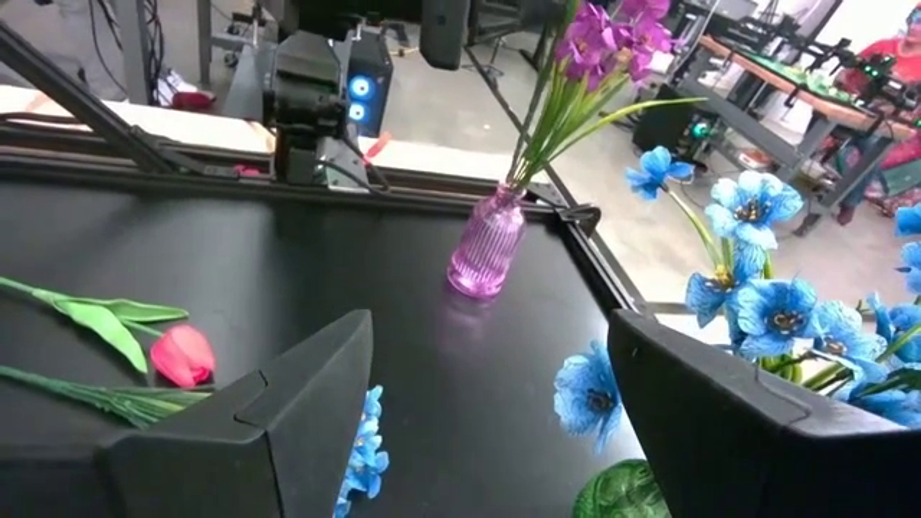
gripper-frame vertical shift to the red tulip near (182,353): down: 131 millimeters
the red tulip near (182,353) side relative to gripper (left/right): left
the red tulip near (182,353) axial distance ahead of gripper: 195 millimeters
